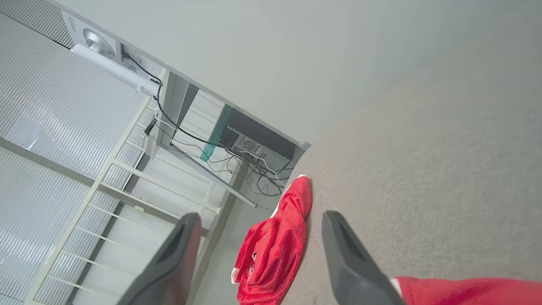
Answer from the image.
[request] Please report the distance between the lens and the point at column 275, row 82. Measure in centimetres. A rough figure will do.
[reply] 90 cm
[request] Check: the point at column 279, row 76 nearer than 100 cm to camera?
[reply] yes
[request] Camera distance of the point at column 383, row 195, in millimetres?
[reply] 311 mm
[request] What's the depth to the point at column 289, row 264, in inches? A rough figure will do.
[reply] 15 in
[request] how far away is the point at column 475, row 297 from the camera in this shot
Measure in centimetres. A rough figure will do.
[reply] 16 cm
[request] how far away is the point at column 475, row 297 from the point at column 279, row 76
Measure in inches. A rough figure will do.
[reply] 30 in
